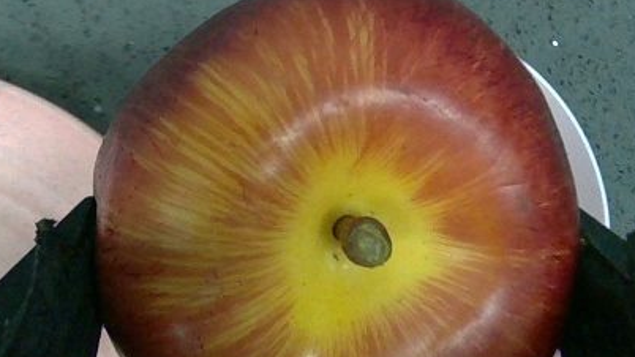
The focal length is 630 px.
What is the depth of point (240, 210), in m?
0.081
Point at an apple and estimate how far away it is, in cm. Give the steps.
Location: (340, 231)
Endpoints: (97, 222), (577, 222)
Span in pixels = 577 - 97 = 480 px
True span ≈ 6.6 cm
Depth = focal length · true span / span in pixels = 630 · 6.6 / 480 = 8.7 cm
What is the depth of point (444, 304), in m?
0.081
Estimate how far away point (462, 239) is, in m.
0.082
